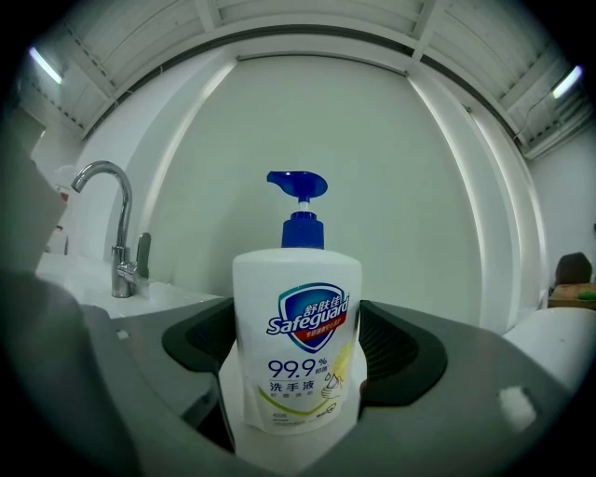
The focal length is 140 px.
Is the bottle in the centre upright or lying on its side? Upright
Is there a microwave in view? No, there isn't.
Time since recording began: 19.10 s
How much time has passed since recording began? 19.10 s have passed since recording began.
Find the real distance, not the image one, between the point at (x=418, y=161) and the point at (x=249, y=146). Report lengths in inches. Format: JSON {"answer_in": 28.4}
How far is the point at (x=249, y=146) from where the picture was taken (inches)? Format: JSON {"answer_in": 18.3}
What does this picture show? A fisheye view of a white bottle with a blue pump held between the dark jaws of a gripper, with a curved metal faucet to the left and a pale wall behind.
